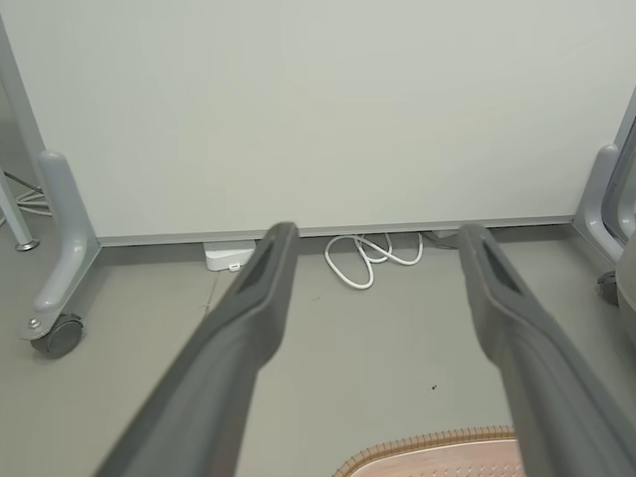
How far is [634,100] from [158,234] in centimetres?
87.1

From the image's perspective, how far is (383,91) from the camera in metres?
0.632

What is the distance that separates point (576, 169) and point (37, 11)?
0.876 m

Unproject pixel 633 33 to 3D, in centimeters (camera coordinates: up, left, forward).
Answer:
(32.8, -50.0, 57.4)

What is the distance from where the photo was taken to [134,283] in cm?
80.2

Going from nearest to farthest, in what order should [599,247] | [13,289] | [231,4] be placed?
[231,4] < [599,247] < [13,289]

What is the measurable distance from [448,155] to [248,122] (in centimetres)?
33.4

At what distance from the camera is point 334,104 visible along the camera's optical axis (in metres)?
0.645

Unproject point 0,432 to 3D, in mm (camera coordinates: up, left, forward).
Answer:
(-241, 392, 598)

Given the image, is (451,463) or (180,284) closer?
(451,463)

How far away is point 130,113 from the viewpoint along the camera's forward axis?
652mm

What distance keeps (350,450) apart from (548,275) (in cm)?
50.1

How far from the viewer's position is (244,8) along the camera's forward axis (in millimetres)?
562

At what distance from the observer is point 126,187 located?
2.394 ft

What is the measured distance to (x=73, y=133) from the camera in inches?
26.40

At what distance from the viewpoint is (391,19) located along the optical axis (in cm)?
56.9

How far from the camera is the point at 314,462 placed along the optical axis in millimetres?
540

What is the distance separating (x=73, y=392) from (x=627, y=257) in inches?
31.67

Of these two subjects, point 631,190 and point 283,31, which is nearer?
point 283,31

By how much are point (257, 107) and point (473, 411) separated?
0.538m

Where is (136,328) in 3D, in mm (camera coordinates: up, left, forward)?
(-139, 277, 723)

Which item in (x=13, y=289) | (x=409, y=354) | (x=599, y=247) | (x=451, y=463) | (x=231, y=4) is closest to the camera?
(x=451, y=463)

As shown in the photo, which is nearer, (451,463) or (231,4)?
(451,463)
